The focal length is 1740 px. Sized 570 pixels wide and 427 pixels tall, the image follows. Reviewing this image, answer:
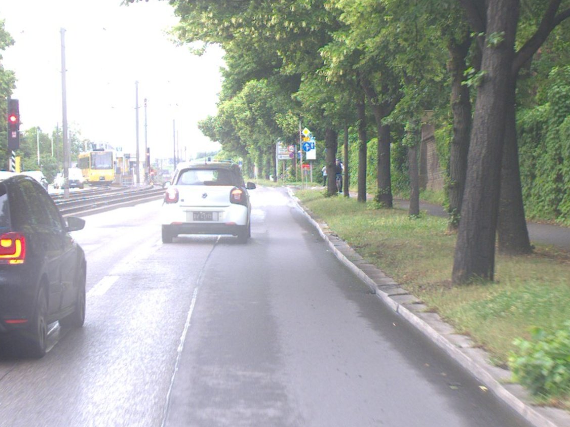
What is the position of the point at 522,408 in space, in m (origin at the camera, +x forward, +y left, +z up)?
(10.84, -1.47, -1.20)

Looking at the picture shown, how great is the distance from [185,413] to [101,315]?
20.9 feet

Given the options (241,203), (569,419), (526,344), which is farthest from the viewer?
(241,203)

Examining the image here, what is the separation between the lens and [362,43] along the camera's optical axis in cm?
4148

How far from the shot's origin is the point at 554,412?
10281 mm

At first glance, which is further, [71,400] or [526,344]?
[526,344]

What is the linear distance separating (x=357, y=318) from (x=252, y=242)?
1514cm

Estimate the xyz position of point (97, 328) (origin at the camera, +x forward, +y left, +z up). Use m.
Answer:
(15.75, 1.70, -1.04)

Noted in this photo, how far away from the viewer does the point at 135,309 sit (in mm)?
17700

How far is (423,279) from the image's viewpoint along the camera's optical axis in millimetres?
20558

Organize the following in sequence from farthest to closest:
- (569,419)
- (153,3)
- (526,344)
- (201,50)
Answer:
(201,50) → (153,3) → (526,344) → (569,419)

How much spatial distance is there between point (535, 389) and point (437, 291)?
307 inches

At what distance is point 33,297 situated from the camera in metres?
12.1

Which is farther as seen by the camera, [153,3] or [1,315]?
[153,3]

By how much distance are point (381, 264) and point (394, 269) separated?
4.68 feet

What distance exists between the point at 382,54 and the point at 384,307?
23015 mm

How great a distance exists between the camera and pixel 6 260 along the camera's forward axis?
12.1 metres

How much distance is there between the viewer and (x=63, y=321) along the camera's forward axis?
12046mm

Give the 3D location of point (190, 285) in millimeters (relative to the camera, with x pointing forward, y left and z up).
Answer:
(20971, 1139, -862)

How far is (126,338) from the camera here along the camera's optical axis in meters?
15.0

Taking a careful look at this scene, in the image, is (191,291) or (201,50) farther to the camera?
(201,50)

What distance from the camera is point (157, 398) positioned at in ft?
36.4

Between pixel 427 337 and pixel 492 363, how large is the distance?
259cm
